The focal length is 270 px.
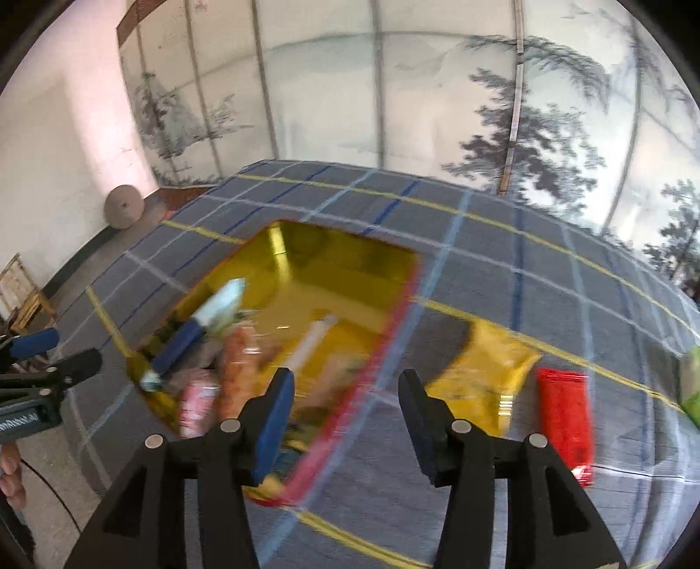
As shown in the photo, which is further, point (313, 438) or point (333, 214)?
point (333, 214)

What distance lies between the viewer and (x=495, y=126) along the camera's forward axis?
64.0 cm

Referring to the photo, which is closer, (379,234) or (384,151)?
(379,234)

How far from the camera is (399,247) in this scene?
0.802 feet

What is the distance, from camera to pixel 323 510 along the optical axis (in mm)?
141

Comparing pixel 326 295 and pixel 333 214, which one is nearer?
pixel 326 295

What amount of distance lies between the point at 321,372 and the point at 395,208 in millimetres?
308

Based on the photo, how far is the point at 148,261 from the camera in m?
0.358

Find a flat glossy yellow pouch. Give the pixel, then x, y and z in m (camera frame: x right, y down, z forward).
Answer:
(485, 371), at (0.110, 0.054, 0.185)

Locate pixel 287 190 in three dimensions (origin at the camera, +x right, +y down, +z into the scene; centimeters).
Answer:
(-11.2, -21.7, 48.0)

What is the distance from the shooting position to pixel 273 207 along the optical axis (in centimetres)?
43.2

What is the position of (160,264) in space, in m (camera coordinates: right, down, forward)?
(-0.288, -0.060, 0.346)

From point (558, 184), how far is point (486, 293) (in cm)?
82.0

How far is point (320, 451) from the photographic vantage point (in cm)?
13.4

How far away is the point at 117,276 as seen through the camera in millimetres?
341

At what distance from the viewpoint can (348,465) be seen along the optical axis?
16.3 centimetres

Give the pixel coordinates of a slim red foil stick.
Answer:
(564,415)

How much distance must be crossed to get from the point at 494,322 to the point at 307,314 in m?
0.186

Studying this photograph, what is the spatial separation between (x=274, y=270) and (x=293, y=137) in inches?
39.22
